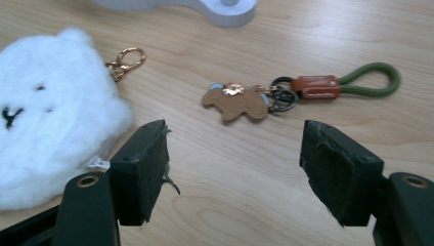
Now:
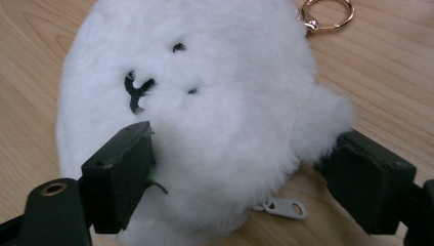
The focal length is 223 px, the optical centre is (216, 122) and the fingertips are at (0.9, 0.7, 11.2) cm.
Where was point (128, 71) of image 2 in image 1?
[4, 105]
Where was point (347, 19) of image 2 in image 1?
[140, 59]
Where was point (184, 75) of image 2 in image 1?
[43, 102]
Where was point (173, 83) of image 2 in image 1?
[35, 108]
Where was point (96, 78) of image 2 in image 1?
out of view
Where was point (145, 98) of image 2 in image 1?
[16, 119]
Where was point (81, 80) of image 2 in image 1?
out of view
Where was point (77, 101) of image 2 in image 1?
out of view
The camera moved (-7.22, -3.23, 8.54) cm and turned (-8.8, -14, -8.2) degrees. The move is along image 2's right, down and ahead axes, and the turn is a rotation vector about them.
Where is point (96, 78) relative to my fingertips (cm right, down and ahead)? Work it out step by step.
Same point in image 1: out of view, so can't triangulate
Estimated depth ≈ 11.7 cm
Right of the camera = (x − centre x) × depth / focal length = (96 − 216) × 11.7 / 223 = -6.3 cm
Down from the camera = (y − centre y) × depth / focal length = (78 − 122) × 11.7 / 223 = -2.3 cm
From the fingertips = (right, down, depth) − fingertips = (-6.3, -2.3, 11.7) − (0.9, 0.7, 11.2) = (-7.2, -3.0, 0.5) cm
Between the fingers? no
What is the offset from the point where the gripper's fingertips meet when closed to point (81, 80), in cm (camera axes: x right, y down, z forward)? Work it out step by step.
Same point in image 1: out of view, so can't triangulate
Estimated depth ≈ 11.9 cm
Right of the camera = (x − centre x) × depth / focal length = (81 − 216) × 11.9 / 223 = -7.2 cm
Down from the camera = (y − centre y) × depth / focal length = (80 − 122) × 11.9 / 223 = -2.2 cm
From the fingertips = (right, down, depth) − fingertips = (-7.2, -2.2, 11.9) − (0.9, 0.7, 11.2) = (-8.1, -2.9, 0.7) cm
Between the fingers? no
